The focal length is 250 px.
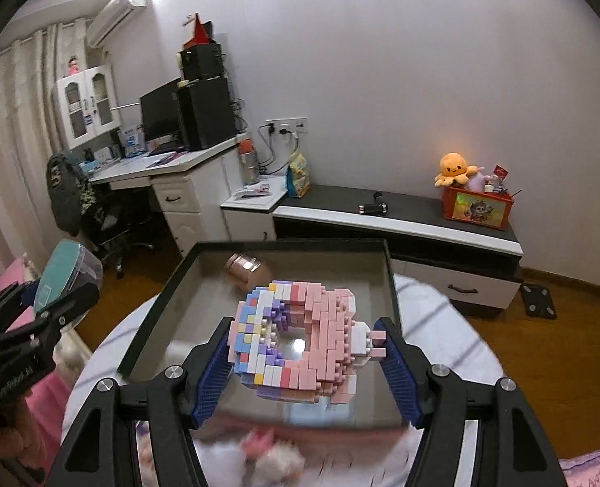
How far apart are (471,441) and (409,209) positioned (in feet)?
3.526

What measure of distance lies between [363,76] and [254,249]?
1086mm

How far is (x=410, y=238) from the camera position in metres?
0.975

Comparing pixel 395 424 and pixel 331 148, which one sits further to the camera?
pixel 331 148

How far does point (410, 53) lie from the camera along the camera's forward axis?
82.9 centimetres

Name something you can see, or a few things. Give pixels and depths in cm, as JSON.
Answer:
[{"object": "copper can", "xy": [248, 265], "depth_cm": 32.2}, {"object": "white striped cloth", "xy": [445, 329], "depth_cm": 25.2}, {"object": "low black-topped cabinet", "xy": [391, 219], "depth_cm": 103.6}, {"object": "open box", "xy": [265, 245], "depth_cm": 34.9}]

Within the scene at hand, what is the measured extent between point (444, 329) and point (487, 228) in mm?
966

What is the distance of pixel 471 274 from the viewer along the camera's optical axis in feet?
2.990

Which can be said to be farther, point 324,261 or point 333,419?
point 324,261

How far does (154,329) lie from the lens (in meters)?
0.256

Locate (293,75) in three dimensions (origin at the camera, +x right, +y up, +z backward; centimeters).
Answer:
(-3.7, 87.1, -110.1)

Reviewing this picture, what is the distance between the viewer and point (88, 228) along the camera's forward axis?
53.91 inches

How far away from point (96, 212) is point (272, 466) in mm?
1902

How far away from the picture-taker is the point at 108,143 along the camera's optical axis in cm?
179.8

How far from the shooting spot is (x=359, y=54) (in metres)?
0.926

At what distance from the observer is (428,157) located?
1.083m

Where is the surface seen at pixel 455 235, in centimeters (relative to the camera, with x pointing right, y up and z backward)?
(63.8, 4.1, -90.3)
